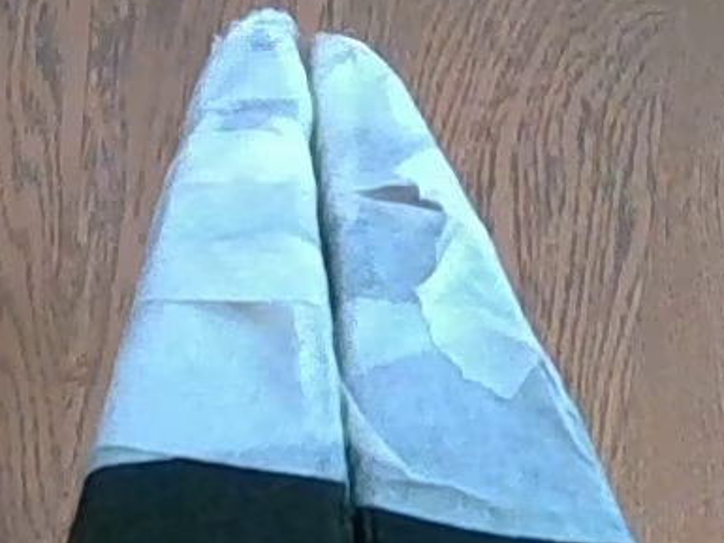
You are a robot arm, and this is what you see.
**What distance is the spot at x=21, y=292 from the camera at? Report lengths in cm.**
About 56.1 centimetres.

**Looking at this photo, what's the depth of the spot at x=593, y=209? Report lengths in cm.**
About 59.7 centimetres.

**How far does the spot at x=76, y=410 lie from the point of view of this shot? Report lengths in cm.**
About 57.9 centimetres.

**What's the camera depth reading for the spot at x=188, y=44? Report lengths in cm.**
About 54.6 centimetres.

